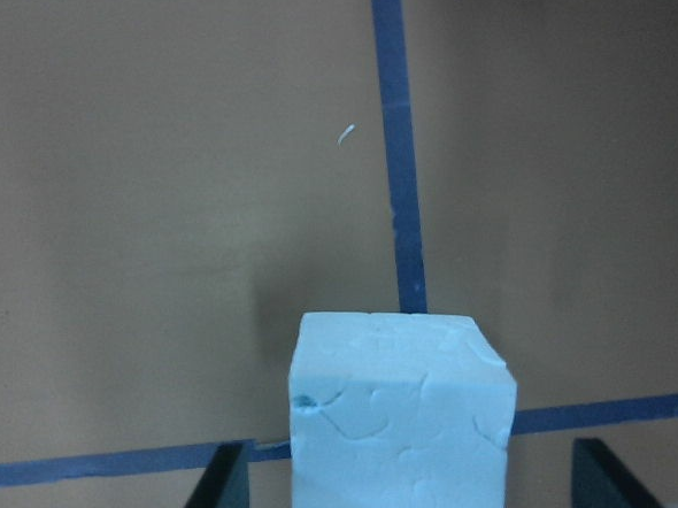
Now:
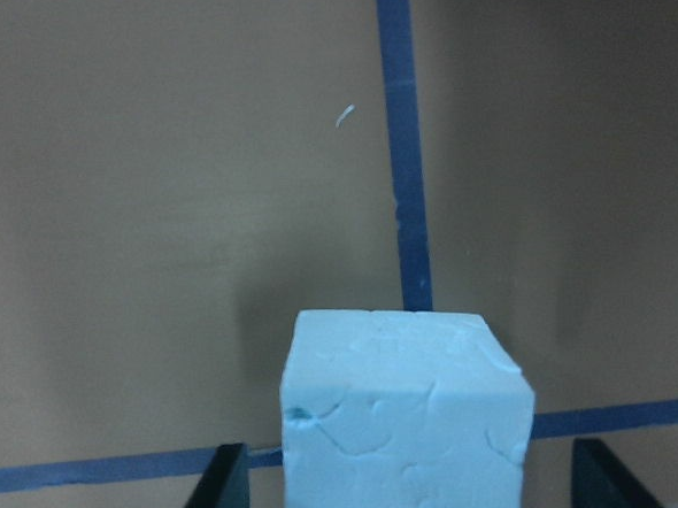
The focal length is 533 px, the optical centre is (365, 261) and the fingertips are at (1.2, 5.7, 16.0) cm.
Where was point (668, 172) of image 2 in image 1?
[648, 179]
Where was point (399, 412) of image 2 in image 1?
[395, 400]
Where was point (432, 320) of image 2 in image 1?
[426, 321]
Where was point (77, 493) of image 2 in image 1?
[94, 485]
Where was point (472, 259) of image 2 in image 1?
[463, 264]
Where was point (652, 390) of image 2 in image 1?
[632, 387]
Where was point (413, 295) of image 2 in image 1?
[408, 299]
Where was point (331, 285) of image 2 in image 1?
[333, 289]
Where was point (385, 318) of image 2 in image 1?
[383, 319]
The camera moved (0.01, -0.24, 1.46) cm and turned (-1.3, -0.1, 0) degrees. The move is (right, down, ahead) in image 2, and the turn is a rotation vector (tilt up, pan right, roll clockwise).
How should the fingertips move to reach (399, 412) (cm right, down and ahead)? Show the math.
In image 1: (395, 400)
Lens distortion: small
With the camera's turn undone = (395, 400) rotated by (1.3, 0.1, 0) degrees = (396, 387)
Disparity in y = 387 − 412 = -25 px
Pixels from centre = 387 − 261 = 126 px
Depth = (focal length × move down − pixels from centre × move ahead) / disparity = (533 × (-0.24) − 126 × 1.46) / (-25) = (-127.92 − 183.96) / (-25) = -311.88 / (-25) = 12.5 cm
Right of the camera = (x − centre x) × depth / focal length = (399 − 365) × 12.5 / 533 = 0.8 cm
Down from the camera = (y − centre y) × depth / focal length = (412 − 261) × 12.5 / 533 = 3.5 cm
Offset = (right, down, depth) − fingertips = (0.8, 3.5, 12.5) − (1.2, 5.7, 16.0) = (-0.4, -2.2, -3.5) cm
Would closing now pinch that exact spot? no
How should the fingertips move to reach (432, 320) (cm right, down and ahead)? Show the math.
In image 1: (426, 321)
Lens distortion: small
With the camera's turn undone = (426, 321) rotated by (1.3, 0.1, 0) degrees = (427, 309)
Disparity in y = 309 − 320 = -11 px
Pixels from centre = 309 − 261 = 48 px
Depth = (focal length × move down − pixels from centre × move ahead) / disparity = (533 × (-0.24) − 48 × 1.46) / (-11) = (-127.92 − 70.08) / (-11) = -198 / (-11) = 18.0 cm
Right of the camera = (x − centre x) × depth / focal length = (432 − 365) × 18.0 / 533 = 2.3 cm
Down from the camera = (y − centre y) × depth / focal length = (320 − 261) × 18.0 / 533 = 2.0 cm
Offset = (right, down, depth) − fingertips = (2.3, 2.0, 18.0) − (1.2, 5.7, 16.0) = (1.1, -3.7, 2.0) cm
Would closing now pinch that exact spot? no
